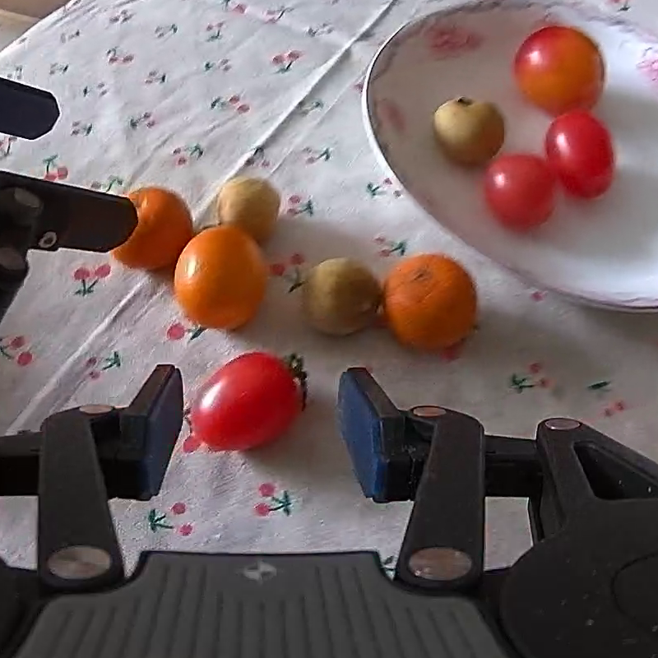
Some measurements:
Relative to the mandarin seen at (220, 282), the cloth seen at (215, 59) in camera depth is farther.
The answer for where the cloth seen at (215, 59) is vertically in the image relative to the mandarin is up.
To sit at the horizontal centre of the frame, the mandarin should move right.
